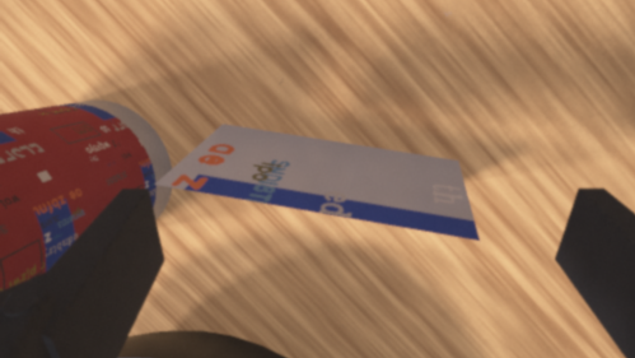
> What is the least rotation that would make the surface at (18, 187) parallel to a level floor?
90 deg
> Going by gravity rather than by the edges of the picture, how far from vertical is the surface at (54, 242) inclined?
0 deg
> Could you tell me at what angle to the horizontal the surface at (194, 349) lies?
74 deg
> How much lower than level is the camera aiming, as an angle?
72 deg
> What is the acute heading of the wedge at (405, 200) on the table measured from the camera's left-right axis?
7 deg
